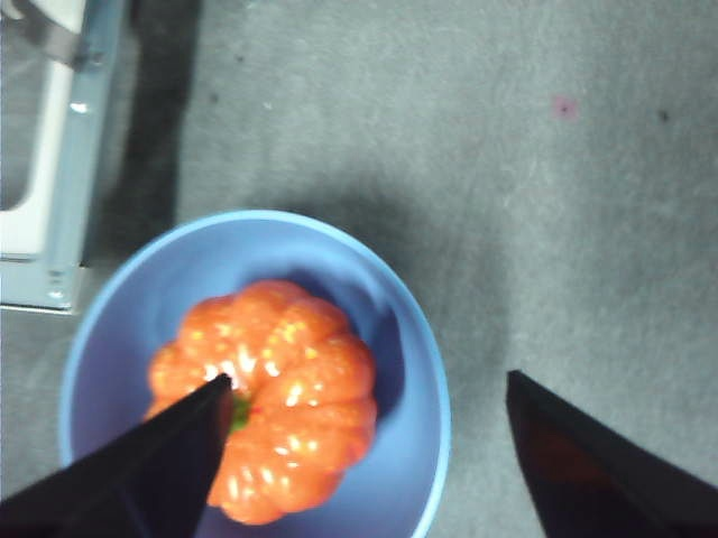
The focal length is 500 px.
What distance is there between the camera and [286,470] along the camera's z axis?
0.521ft

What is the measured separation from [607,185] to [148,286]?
0.182 m

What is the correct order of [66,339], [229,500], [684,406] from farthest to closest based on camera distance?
[66,339] → [684,406] → [229,500]

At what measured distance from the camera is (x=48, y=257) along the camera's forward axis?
204mm

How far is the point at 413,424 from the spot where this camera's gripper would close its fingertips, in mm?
69

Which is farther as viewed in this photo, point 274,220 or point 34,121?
point 34,121

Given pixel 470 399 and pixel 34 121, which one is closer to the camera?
pixel 470 399

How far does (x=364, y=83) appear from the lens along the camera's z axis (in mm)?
228

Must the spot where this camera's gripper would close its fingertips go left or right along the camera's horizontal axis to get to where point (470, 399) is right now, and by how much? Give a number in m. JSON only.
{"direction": "right", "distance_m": 0.040}

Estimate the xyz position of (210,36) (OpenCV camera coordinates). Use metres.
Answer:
(-0.077, -0.113, 0.249)

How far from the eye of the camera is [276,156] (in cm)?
23.3

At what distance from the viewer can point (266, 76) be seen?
0.239 m

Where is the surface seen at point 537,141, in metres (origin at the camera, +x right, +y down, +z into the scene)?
(0.070, -0.052, 0.208)

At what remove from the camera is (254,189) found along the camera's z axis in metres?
0.234

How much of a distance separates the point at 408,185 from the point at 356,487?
0.123 m

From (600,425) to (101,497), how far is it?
0.271ft

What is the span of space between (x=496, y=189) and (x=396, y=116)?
0.055 m

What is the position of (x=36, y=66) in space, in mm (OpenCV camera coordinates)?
(-178, -108, 271)

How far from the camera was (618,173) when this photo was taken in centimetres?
20.0

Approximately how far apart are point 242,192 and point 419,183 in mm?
82

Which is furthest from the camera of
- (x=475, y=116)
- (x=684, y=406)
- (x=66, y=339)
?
(x=66, y=339)

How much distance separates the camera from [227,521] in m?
0.196

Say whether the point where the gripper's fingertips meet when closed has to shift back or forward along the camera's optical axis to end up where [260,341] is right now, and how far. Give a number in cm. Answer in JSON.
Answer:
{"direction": "forward", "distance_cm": 4.2}

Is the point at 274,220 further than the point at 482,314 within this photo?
No

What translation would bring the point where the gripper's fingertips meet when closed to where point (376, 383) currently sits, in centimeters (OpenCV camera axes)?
(0.2, 1.8, 8.5)

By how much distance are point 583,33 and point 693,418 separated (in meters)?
0.157

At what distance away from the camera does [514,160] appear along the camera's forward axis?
0.687 feet
